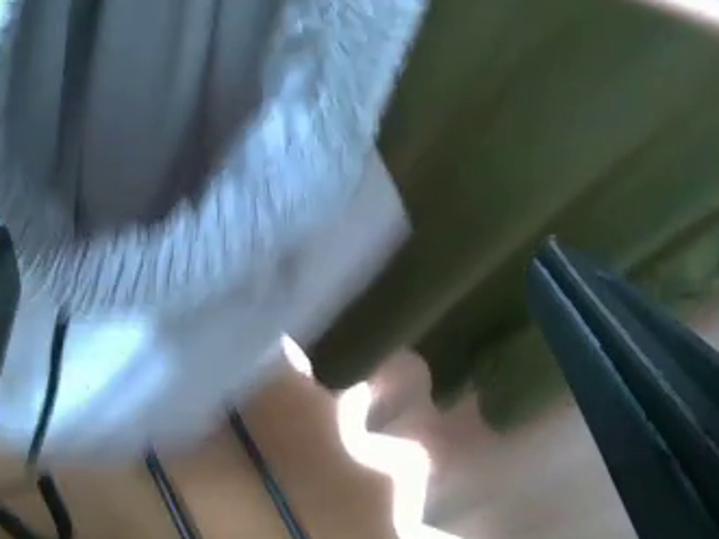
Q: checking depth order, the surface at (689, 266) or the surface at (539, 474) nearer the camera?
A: The surface at (689, 266), it seems.
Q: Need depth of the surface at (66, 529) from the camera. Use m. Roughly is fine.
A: Close to 0.89 m.
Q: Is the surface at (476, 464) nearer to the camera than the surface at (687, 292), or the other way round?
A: The surface at (687, 292).
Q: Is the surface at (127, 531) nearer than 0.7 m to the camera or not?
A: No.
